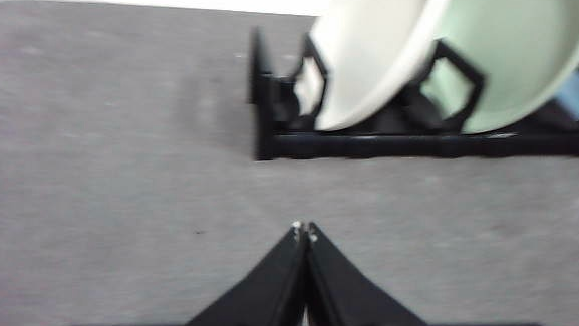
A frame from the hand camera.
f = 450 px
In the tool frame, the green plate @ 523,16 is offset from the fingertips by 7.9 in right, 1.4 in up and 12.6 in forward.
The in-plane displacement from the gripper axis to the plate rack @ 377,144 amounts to 2.5 in right and 2.6 in down.
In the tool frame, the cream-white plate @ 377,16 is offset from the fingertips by 2.6 in right, 1.5 in up and 12.4 in forward.
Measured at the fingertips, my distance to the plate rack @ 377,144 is 10.9 in.
